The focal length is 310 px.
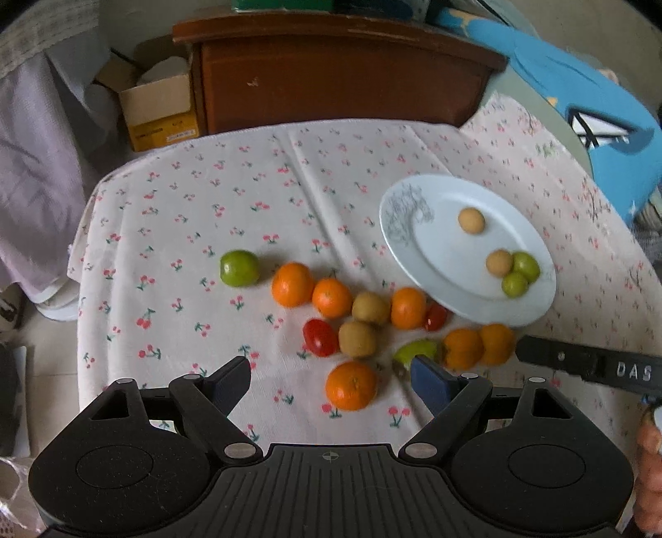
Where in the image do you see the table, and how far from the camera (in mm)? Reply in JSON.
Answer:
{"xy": [186, 232], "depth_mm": 257}

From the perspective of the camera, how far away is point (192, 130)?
45.2 centimetres

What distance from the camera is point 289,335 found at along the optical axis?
21.4 cm

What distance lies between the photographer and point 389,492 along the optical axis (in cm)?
4.8

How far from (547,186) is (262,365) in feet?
1.443

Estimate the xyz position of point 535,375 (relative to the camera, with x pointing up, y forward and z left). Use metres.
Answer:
(-0.076, 0.213, -0.172)

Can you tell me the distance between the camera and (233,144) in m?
0.339

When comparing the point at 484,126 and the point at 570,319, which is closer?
the point at 570,319

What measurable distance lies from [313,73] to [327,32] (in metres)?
0.065

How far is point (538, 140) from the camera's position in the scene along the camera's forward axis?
342mm

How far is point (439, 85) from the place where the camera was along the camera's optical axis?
38.0cm

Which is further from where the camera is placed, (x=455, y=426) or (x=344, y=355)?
(x=344, y=355)

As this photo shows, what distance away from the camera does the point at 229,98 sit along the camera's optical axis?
0.322 metres

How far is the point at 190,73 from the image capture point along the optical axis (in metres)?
0.364

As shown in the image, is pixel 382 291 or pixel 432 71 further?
pixel 432 71

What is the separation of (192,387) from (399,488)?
0.070 m

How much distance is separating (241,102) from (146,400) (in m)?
0.374

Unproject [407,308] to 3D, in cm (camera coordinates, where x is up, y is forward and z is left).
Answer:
(-1.6, 21.1, -5.3)
